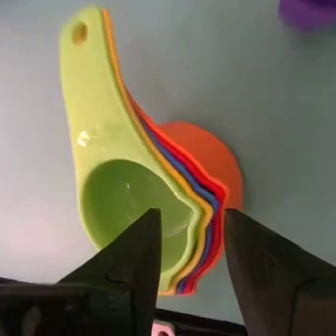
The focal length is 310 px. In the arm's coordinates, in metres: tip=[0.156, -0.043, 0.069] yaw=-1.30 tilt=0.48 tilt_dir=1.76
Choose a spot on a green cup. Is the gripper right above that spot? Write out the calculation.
Green cup: pixel (125, 198)
Going straight down, the gripper lands at: (250, 160)
Error right in the picture ~ -0.060 m
Error up in the picture ~ -0.020 m
Picture right, in the arm's axes = (cos(yaw), sin(yaw)) = (cos(-1.30), sin(-1.30)) = (0.267, -0.964)
Picture up, in the arm's axes = (-sin(yaw), cos(yaw)) = (0.964, 0.267)
Move = error right * picture right + error up * picture up = -0.060 * (0.267, -0.964) + (-0.020) * (0.964, 0.267) = (-0.035, 0.052) m
New position = tip + move = (0.156, -0.043) + (-0.035, 0.052) = (0.121, 0.009) m
Distance to move = sqrt((-0.035)**2 + 0.052**2) = 0.063 m
Lined up (within 0.02 m)? 0.063 >= 0.02, so no
